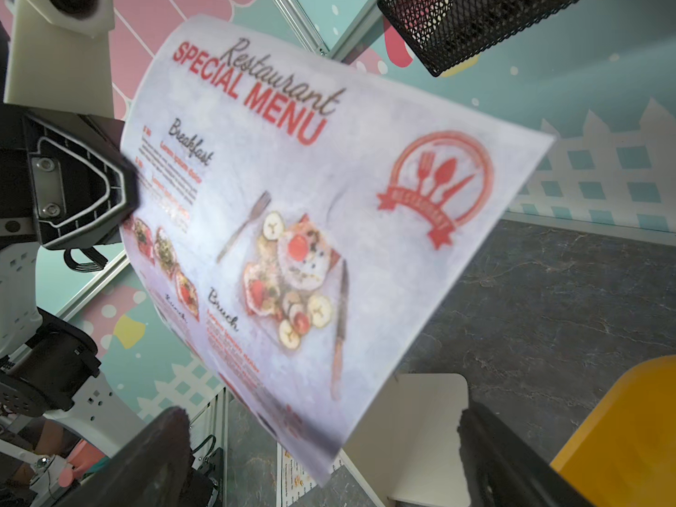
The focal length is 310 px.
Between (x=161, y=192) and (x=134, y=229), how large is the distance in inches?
1.16

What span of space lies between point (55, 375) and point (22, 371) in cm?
3.1

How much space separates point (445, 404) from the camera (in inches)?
16.49

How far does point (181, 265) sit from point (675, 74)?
46.7 centimetres

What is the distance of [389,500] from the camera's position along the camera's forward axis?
37.3 cm

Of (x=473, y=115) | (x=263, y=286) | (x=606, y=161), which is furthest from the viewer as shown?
(x=606, y=161)

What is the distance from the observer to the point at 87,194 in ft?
0.52

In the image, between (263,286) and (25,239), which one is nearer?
(263,286)

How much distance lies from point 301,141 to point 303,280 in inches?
1.50

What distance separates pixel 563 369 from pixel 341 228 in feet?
1.31

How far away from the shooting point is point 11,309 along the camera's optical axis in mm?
303

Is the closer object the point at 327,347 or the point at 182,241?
the point at 327,347

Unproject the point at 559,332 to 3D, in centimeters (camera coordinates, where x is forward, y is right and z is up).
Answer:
(39.6, 27.2, -9.1)

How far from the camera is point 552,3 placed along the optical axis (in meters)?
0.19

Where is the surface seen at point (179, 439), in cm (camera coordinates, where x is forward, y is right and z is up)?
(9.0, -4.7, -5.1)

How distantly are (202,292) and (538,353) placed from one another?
421 mm

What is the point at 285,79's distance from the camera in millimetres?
97

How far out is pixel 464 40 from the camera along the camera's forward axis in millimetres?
253

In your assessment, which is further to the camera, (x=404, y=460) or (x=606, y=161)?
(x=606, y=161)

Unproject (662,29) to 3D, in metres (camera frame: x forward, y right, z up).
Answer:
(0.304, 0.301, 0.194)

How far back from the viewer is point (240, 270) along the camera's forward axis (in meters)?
0.10

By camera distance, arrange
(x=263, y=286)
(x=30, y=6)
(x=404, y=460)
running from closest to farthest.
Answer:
(x=263, y=286) < (x=30, y=6) < (x=404, y=460)

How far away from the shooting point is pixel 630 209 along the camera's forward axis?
0.45 meters
